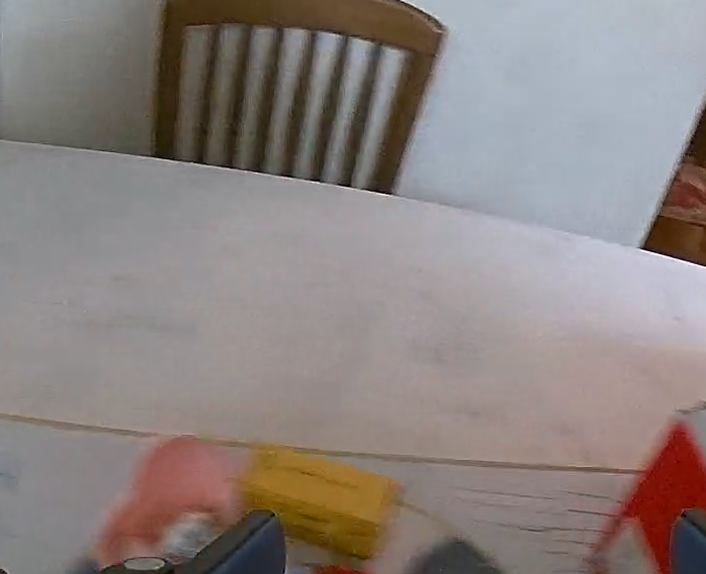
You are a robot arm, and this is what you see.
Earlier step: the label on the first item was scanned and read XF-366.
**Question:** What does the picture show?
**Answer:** A pale table with a wooden chair behind it and several blurry objects, including yellow, pink and red ones, along the near edge.

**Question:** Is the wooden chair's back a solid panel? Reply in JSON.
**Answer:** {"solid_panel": false, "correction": "the chair's back has vertical slats"}

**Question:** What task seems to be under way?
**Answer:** Possibly handling tabletop objects

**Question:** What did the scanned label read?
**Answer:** XF-366

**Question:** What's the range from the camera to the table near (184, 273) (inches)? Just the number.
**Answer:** 20.8

